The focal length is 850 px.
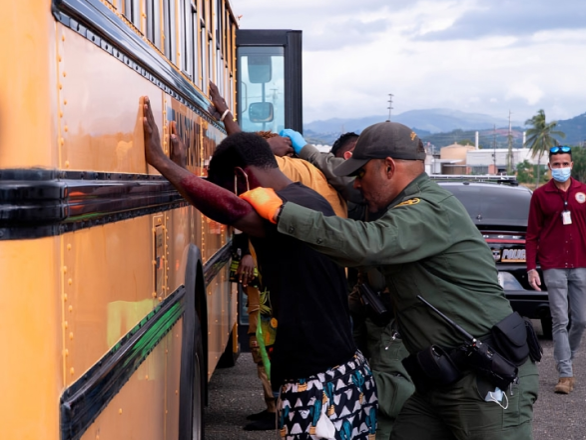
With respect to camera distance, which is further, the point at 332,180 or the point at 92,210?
the point at 332,180

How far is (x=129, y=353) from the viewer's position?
2359mm

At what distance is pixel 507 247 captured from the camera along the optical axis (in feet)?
28.3

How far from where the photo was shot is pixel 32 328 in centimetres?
161

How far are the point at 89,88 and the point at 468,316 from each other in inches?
60.6

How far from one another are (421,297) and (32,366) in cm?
158

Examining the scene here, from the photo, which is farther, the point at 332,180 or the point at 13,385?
the point at 332,180

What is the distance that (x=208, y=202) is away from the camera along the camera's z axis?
2.67 metres

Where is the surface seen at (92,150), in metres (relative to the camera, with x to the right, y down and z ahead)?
(-0.47, -0.16, 1.98)

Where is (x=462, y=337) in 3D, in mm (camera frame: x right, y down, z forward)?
(572, 395, 2864)

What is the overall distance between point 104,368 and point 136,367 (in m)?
0.42

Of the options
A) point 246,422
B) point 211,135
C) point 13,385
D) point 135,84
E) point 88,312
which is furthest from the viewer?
point 246,422

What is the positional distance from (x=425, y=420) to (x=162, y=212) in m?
1.21

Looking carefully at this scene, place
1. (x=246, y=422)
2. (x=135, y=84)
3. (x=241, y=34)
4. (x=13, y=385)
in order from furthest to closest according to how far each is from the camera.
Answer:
(x=241, y=34)
(x=246, y=422)
(x=135, y=84)
(x=13, y=385)

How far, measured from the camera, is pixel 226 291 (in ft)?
19.7

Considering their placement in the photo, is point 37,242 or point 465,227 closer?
point 37,242

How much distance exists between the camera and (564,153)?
22.2ft

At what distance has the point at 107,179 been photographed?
6.92 ft

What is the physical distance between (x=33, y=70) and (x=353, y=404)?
5.76 ft

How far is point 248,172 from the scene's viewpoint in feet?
9.54

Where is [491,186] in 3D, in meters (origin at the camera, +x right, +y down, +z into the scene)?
(2.26, -0.38, 9.68)

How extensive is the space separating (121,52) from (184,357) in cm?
152

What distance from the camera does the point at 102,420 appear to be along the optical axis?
80.6 inches
